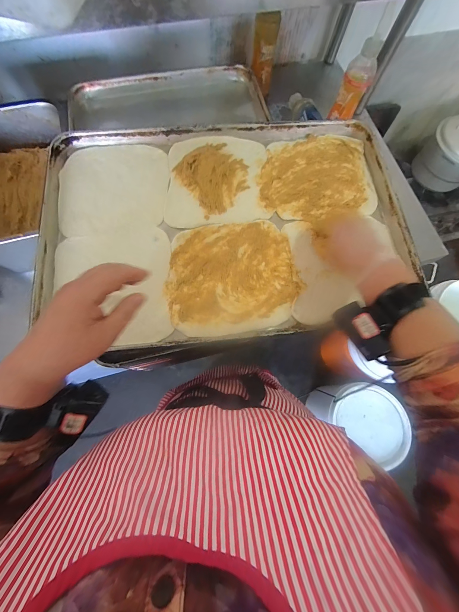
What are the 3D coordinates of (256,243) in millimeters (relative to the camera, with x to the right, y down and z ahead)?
(47, -107, 410)

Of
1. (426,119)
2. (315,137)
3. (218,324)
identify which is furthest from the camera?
(426,119)

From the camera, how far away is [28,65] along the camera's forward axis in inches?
27.06

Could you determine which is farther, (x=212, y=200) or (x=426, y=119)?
(x=426, y=119)

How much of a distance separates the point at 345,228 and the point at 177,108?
0.511m

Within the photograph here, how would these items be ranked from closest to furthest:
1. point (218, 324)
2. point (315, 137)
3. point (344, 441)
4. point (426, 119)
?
point (344, 441) < point (218, 324) < point (315, 137) < point (426, 119)

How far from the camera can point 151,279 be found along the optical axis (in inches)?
15.16

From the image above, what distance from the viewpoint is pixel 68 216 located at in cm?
40.9

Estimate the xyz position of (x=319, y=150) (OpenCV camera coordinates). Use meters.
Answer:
(0.178, -0.308, 0.473)

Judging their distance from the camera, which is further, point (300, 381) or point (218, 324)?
point (300, 381)

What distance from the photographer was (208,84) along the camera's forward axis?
0.549 metres

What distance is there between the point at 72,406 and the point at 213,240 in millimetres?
302

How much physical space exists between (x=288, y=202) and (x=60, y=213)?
15.85 inches

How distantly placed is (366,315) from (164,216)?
0.353m

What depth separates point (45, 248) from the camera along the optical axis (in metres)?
0.379

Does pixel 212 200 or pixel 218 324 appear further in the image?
pixel 212 200

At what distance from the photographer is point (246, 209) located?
1.402 ft

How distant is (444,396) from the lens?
0.229 m

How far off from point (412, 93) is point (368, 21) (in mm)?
459

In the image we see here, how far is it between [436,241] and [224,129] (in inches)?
24.26

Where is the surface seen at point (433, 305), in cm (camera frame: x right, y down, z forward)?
(22.0, 0.0, 25.7)

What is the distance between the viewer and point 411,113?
116.7 cm

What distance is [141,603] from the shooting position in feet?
0.433
